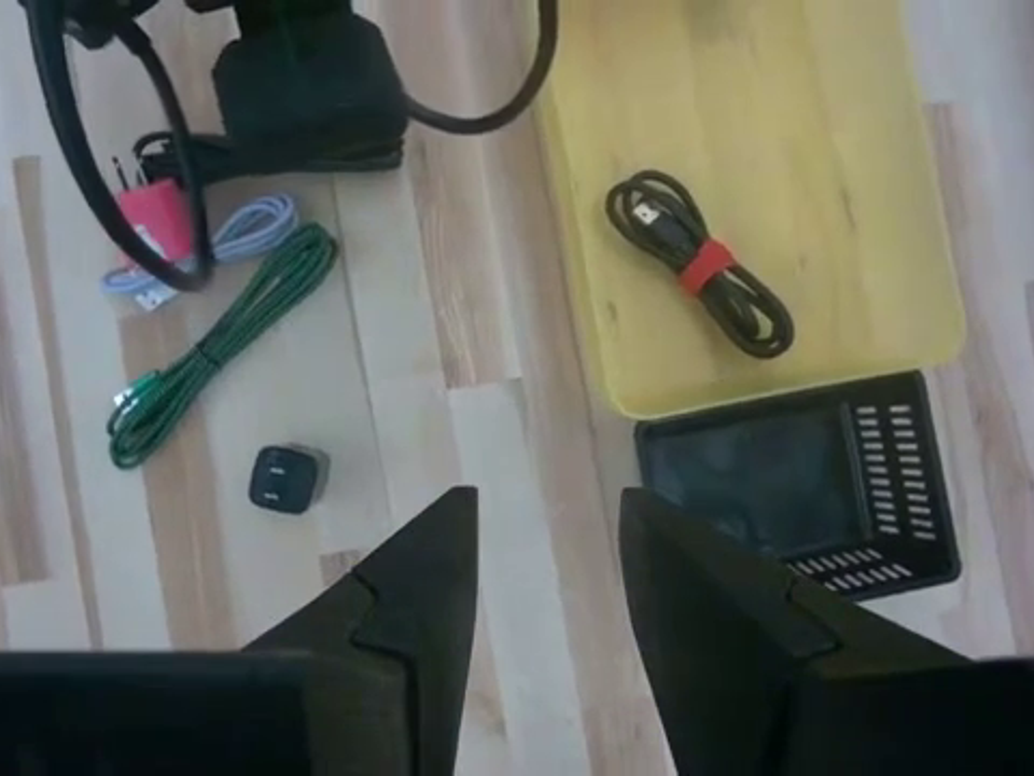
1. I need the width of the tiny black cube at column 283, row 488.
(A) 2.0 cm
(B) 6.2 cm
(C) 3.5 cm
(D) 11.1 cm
C
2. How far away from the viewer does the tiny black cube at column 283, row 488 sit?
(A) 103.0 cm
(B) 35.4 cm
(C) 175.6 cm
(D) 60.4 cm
B
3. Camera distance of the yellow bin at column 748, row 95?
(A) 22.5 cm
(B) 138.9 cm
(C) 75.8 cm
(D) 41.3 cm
D
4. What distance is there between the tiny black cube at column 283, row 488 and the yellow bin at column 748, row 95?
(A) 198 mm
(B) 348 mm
B
